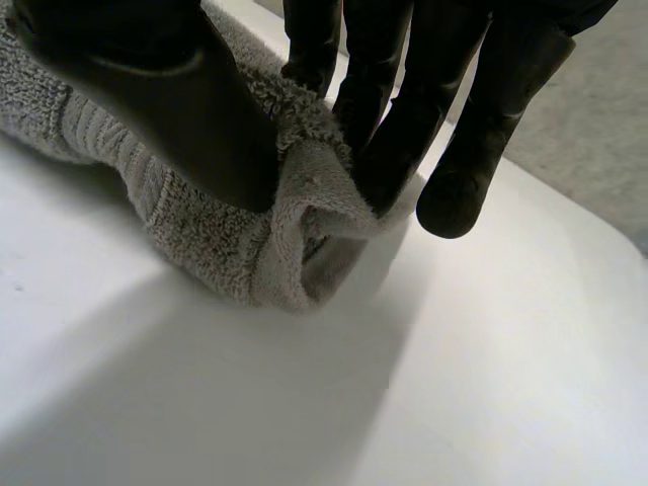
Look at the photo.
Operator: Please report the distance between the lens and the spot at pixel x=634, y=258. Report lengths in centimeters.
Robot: Approximately 50.5 centimeters.
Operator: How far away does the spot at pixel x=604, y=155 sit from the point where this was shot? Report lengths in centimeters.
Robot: I'd say 54.4 centimeters.
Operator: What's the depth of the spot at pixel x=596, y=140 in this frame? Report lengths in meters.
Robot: The depth is 0.541 meters.
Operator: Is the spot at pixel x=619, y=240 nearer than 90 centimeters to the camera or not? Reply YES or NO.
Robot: YES
